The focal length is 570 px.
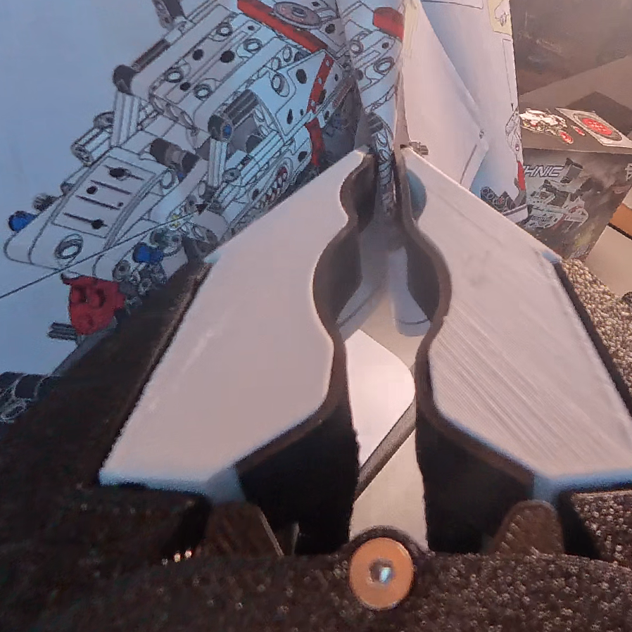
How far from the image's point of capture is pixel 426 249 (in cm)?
10.1

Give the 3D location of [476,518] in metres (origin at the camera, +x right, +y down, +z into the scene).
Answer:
(0.022, 0.026, 0.079)

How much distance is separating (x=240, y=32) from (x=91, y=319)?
0.076 m

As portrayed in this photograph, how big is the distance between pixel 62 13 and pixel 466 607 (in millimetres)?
117

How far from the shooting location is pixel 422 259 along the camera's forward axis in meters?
0.103

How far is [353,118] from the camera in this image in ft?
0.563

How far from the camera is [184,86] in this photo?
5.08 inches

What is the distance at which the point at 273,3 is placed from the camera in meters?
0.140

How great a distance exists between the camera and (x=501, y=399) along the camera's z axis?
74 millimetres

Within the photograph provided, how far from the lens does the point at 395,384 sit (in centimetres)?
40.7

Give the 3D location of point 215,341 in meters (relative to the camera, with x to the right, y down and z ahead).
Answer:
(-0.013, 0.003, 0.086)

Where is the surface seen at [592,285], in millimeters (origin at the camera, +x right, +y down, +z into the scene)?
(45, -5, 87)

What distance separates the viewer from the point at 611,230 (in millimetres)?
674

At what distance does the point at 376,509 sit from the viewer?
0.344m
